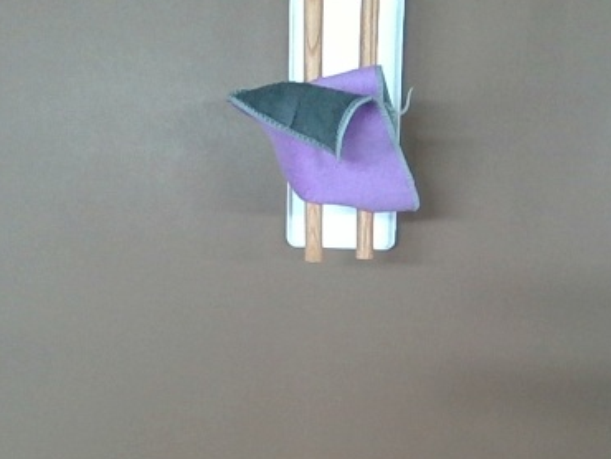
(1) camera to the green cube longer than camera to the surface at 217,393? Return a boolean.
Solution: not in frame
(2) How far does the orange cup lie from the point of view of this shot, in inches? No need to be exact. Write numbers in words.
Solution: no orange cup in this image
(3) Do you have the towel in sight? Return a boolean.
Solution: true
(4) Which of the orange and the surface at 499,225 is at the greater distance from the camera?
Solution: not found
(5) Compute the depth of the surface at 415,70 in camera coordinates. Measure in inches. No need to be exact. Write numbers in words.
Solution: twenty-four inches
